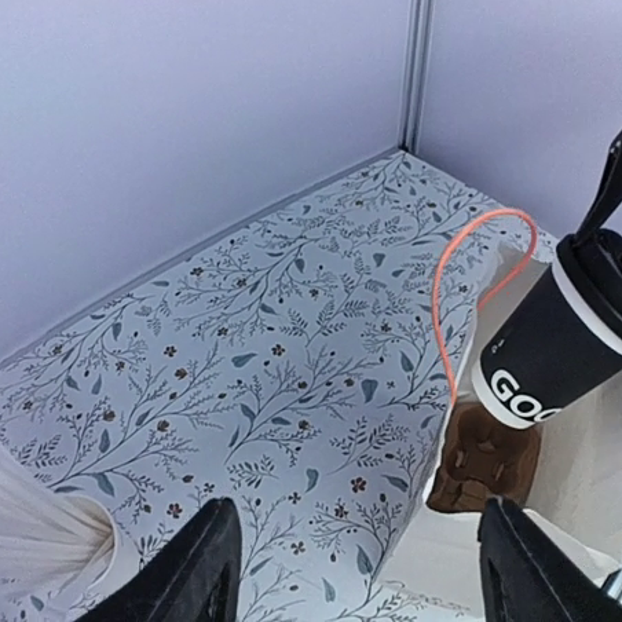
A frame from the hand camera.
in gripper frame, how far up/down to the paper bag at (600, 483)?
13.0 centimeters down

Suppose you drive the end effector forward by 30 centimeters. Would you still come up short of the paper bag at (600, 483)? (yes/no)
no

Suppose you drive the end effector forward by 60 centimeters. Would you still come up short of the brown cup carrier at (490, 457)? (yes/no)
no

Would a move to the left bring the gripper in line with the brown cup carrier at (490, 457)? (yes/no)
no

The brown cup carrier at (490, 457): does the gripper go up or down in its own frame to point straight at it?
down

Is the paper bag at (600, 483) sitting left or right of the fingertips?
right

